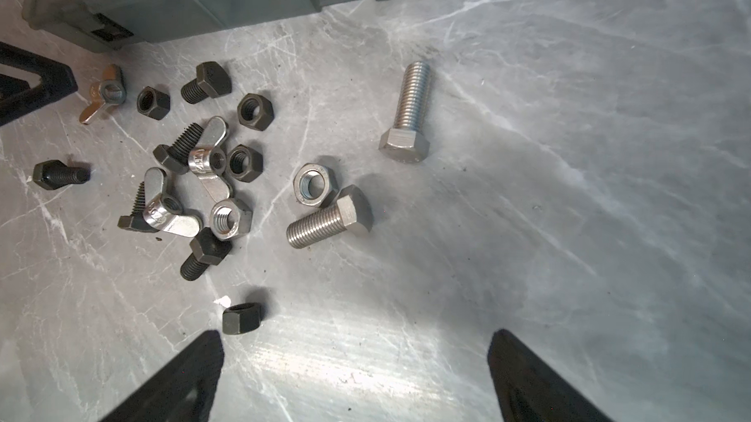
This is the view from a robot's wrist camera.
**If a gripper meant to grasp the rightmost of the black hex nut near <152, 101> or the long silver screw near <403, 142> in the image slipped onto the other one, which did it end up grasping?**
the black hex nut

**To stretch a string straight from the camera to one object, which needs the shorter string, the black hex nut near <152, 101> or the long silver screw near <403, 142>?**
the long silver screw

**Compared with the spot now at the image centre, does the black hex nut near <152, 101> slip out of the picture later or earlier when the camera turns left?**
later

